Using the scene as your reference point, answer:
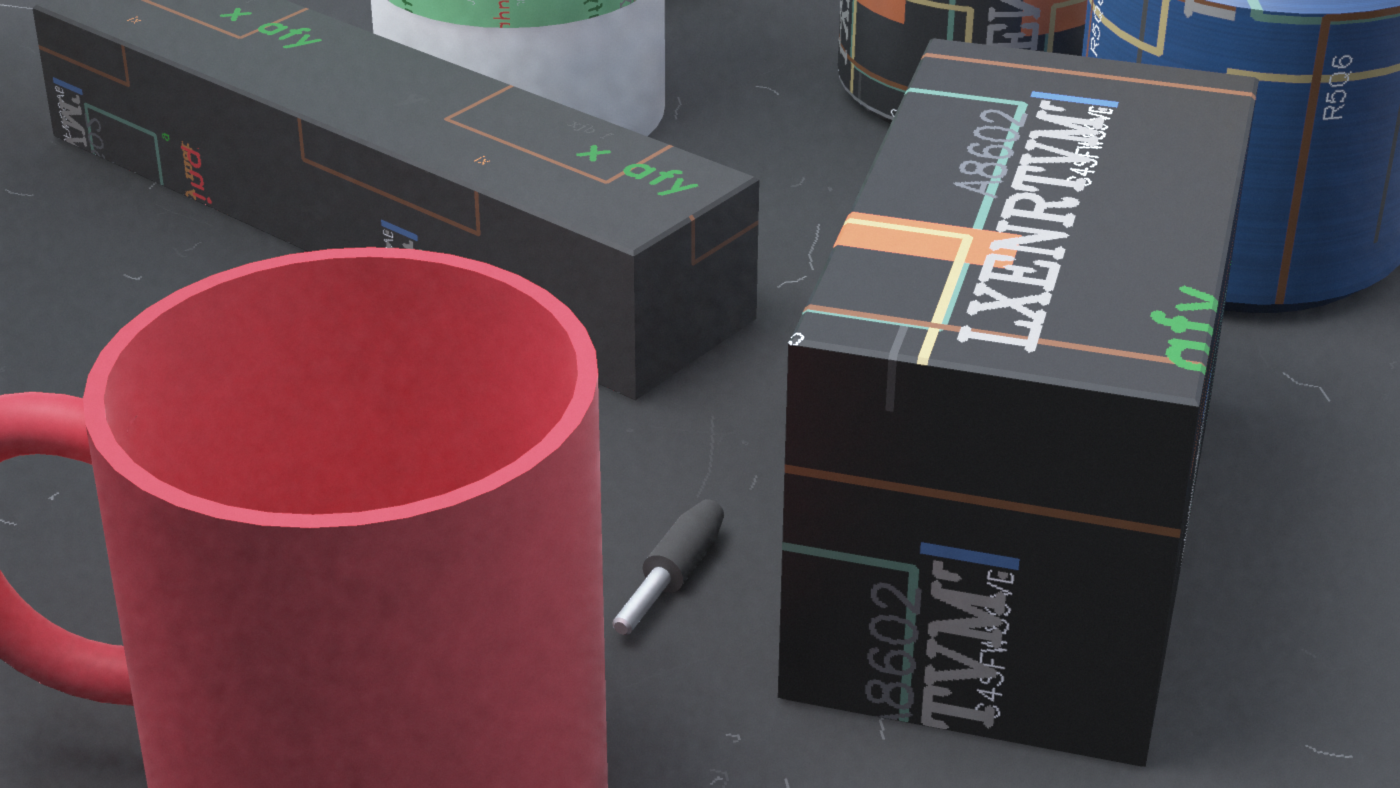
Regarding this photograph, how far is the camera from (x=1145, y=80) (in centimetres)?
46.0

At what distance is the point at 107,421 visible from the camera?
350mm

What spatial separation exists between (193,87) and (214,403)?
0.625ft

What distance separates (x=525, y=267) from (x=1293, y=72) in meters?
0.170

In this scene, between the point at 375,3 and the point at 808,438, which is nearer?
the point at 808,438

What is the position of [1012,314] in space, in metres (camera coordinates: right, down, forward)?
(0.052, -0.013, 0.386)

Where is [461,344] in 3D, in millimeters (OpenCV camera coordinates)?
(-40, -8, 389)

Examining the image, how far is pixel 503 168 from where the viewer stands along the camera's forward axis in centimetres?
51.3

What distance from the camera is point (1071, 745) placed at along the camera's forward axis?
409 mm

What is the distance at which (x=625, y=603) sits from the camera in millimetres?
446

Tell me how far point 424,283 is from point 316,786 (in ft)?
0.282

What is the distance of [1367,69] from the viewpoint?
0.497 meters

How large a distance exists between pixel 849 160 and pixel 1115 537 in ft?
0.760

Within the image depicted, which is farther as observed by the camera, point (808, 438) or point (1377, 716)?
point (1377, 716)

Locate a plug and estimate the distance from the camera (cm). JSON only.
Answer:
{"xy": [673, 560], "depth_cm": 44.4}

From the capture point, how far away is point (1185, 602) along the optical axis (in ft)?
1.465

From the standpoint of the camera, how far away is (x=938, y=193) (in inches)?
16.57
